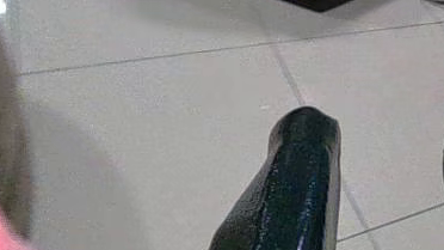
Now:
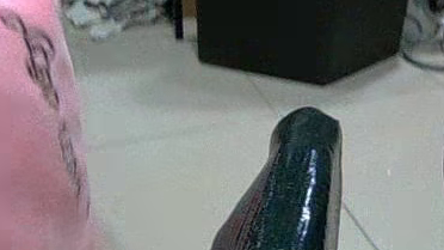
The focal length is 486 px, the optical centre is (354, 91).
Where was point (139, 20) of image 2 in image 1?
out of view
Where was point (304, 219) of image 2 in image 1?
on the gripper
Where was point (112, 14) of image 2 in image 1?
out of view
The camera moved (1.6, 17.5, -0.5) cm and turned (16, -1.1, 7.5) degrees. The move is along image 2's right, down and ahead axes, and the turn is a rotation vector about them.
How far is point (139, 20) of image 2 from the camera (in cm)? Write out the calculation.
Match in image 1: out of view, so can't triangulate
Depth by eye ≈ 147.5 cm
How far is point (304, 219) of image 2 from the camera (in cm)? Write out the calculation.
Match in image 1: it moves with the camera, so can't triangulate
Depth by eye ≈ 6.3 cm
